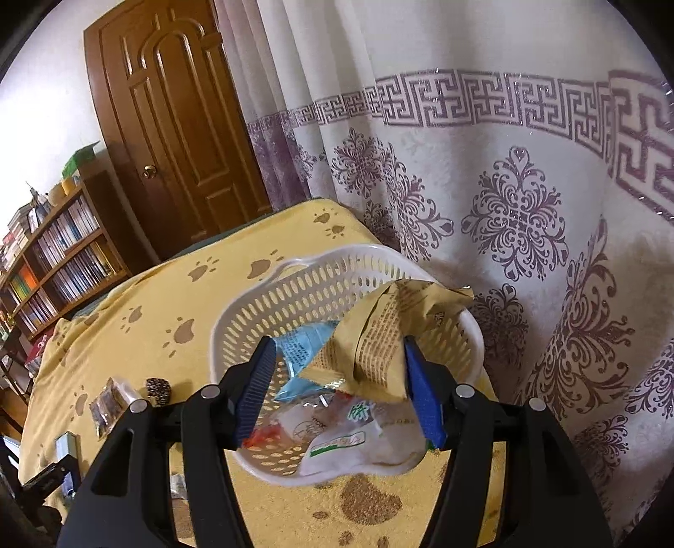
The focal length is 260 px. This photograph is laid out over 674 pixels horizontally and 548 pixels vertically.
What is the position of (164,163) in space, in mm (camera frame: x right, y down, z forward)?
(-870, -576, 1027)

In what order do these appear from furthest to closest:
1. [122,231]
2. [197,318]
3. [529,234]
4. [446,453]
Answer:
[122,231], [197,318], [529,234], [446,453]

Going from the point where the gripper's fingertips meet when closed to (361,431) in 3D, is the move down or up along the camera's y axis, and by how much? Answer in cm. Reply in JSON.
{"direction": "down", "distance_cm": 4.6}

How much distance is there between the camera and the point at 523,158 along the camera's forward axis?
6.65 inches

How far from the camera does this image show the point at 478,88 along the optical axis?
0.152 meters

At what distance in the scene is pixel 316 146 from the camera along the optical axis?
1.969 ft

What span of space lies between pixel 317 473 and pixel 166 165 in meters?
1.431

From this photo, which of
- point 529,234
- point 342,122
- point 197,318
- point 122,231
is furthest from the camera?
point 122,231

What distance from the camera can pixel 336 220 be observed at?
1.404 feet

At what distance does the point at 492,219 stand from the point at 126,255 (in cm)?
146.2

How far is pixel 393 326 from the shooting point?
11.8 cm

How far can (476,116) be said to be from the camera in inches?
6.59

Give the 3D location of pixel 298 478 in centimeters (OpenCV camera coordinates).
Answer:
(-1.7, 9.7, 9.5)

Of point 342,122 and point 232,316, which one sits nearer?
point 232,316

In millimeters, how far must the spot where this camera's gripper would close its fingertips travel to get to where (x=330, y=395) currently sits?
34

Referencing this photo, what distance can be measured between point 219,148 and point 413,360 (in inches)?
52.94

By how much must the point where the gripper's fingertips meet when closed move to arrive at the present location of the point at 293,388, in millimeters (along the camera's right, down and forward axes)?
(-27, 35, 23)

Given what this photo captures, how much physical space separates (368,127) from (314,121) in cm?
19.7

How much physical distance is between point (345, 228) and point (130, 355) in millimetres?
395

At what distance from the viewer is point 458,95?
0.496 ft

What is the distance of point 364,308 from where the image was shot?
13.2 centimetres

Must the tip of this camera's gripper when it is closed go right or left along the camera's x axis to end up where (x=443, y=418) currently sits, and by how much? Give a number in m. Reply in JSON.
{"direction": "right", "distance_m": 0.033}

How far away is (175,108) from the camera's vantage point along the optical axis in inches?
35.19

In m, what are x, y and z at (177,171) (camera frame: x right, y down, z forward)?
(-0.807, -0.539, 1.075)

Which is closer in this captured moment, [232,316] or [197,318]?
[232,316]

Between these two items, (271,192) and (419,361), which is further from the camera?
(271,192)

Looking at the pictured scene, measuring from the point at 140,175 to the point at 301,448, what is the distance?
1477mm
